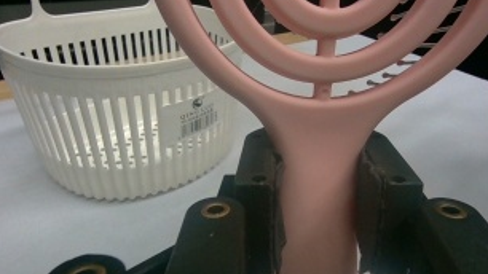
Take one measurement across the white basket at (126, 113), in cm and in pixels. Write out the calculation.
Physical size ~ 15.2 cm
Edges: (32, 2), (180, 184)
Size in pixels = sqrt((180 - 32)**2 + (184 - 2)**2) = 235 px
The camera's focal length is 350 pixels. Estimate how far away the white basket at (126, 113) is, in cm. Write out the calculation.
Distance = focal length * physical size / size in pixels = 350 * 15.2 / 235 = 22.6 cm
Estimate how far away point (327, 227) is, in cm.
9.2
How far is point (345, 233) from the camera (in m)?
0.092
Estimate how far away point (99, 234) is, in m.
0.214
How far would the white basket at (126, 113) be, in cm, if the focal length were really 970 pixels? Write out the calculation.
Distance = focal length * physical size / size in pixels = 970 * 15.2 / 235 = 62.7 cm
